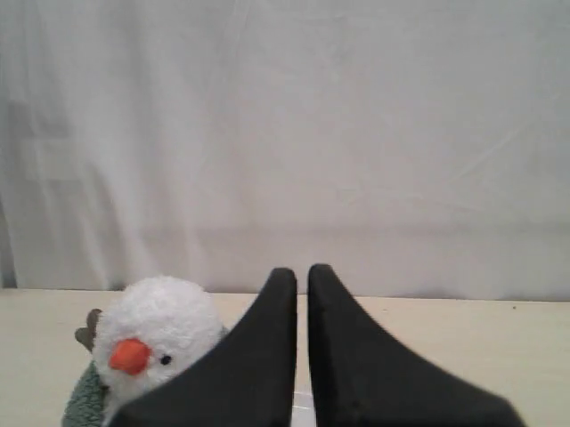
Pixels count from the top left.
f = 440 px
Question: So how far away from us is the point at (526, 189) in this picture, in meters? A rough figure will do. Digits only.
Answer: 0.64

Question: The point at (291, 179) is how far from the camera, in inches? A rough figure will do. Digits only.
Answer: 28

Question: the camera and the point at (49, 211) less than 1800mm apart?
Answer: yes

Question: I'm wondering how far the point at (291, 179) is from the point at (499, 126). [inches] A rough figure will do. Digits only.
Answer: 12

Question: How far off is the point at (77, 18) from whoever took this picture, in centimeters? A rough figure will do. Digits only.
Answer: 71

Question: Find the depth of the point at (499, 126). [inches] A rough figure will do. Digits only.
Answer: 24

